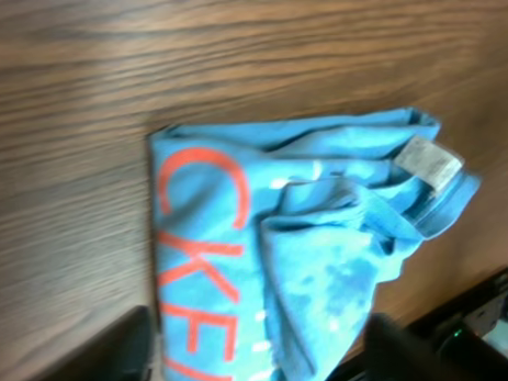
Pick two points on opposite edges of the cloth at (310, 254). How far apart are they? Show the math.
Physical size ~ 17.9 cm
Endpoints: (156, 266), (417, 247)
Size in pixels = sqrt((417 - 156)**2 + (266 - 247)**2) = 262 px
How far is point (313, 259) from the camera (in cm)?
20.3
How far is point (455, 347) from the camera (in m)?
0.396
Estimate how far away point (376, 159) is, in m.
0.260
